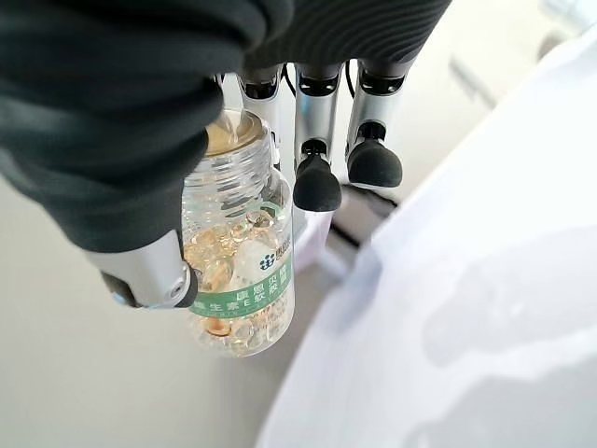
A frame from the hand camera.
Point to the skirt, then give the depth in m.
This photo doesn't show any skirt.
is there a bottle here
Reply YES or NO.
YES
